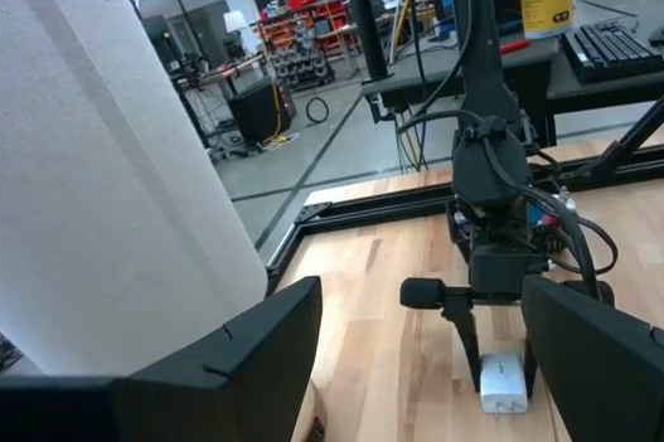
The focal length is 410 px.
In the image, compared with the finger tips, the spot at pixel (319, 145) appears higher.
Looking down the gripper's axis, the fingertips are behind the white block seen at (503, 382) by 19 cm.
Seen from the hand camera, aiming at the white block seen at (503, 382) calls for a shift down.
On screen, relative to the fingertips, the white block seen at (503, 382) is lower.
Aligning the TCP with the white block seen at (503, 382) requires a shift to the right.
